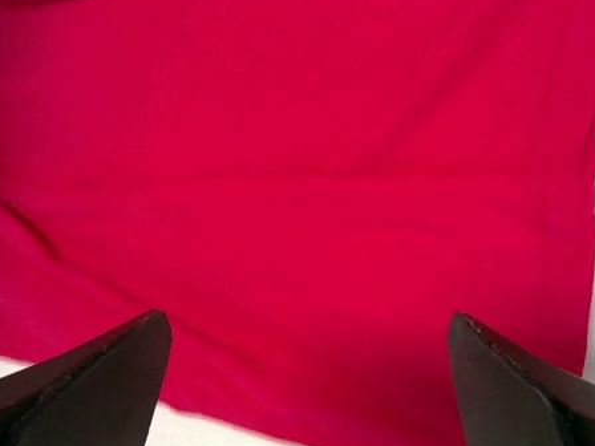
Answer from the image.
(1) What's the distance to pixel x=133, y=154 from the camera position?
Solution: About 32.7 cm
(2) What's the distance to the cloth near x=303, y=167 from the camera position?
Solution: About 28.0 cm
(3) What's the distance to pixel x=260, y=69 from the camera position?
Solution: About 28.9 cm
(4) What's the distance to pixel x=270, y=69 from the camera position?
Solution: About 28.7 cm
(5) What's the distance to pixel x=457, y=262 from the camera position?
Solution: About 24.5 cm
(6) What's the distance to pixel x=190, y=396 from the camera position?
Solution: About 31.2 cm
